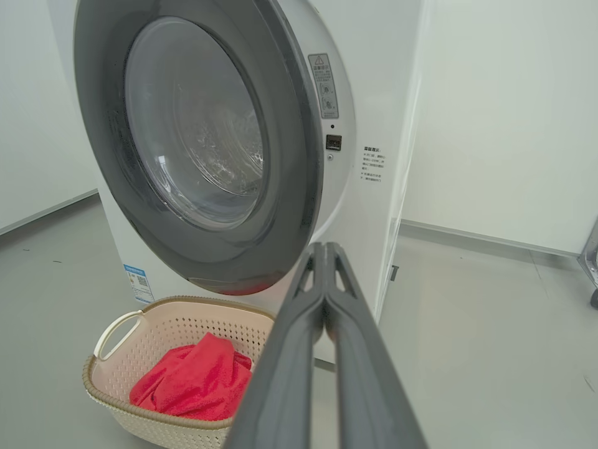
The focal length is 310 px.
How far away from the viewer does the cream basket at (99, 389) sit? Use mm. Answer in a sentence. From the lens, the cream basket at (99, 389) is about 436mm away.
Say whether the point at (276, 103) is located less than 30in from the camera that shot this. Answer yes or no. Yes
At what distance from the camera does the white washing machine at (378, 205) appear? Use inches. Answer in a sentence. The camera sees the white washing machine at (378, 205) at a depth of 15.8in.
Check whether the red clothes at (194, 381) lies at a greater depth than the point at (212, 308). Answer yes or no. No
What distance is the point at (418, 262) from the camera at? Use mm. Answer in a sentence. From where the picture was taken, the point at (418, 262) is about 940mm away.
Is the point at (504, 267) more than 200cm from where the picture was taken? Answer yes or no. No
